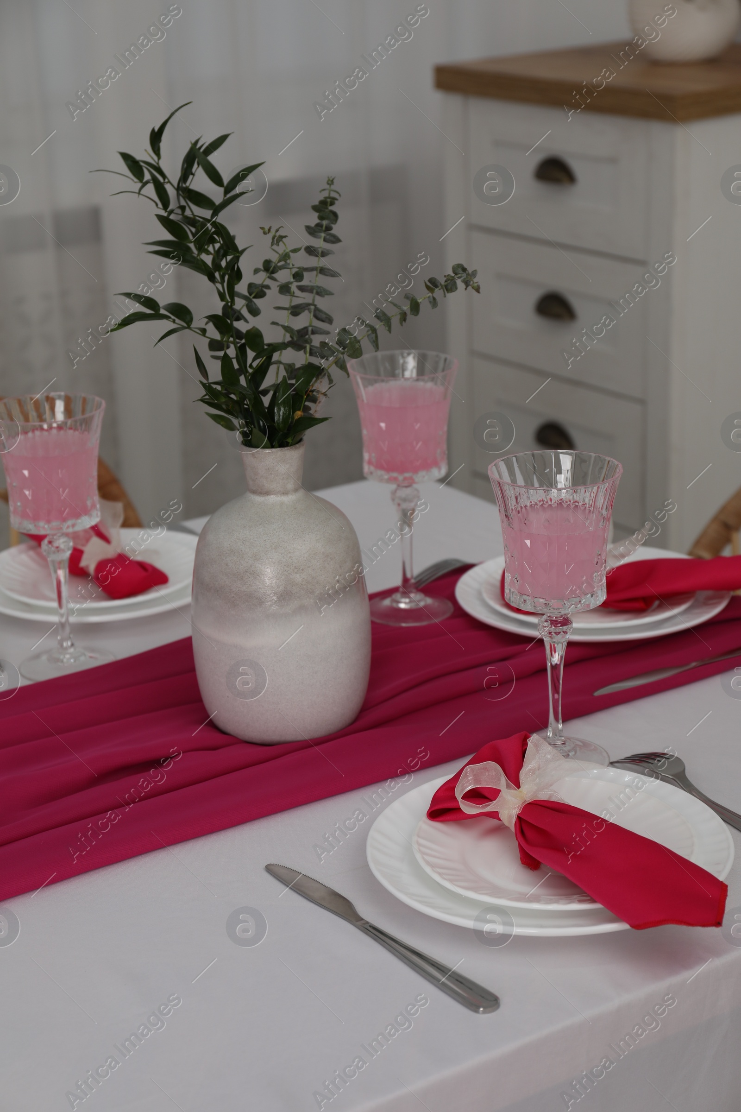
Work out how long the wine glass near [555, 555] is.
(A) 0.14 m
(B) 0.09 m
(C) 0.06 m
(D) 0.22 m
D
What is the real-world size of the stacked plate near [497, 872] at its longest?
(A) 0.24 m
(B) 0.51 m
A
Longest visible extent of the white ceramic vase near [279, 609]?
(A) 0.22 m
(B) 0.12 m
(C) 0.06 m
A
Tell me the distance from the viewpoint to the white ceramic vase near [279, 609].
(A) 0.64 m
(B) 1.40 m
B
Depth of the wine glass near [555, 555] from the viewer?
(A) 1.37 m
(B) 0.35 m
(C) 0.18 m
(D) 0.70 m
A
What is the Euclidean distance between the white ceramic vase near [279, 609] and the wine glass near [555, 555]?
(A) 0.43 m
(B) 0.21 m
B
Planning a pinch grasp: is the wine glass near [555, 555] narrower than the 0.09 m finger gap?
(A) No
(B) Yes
B
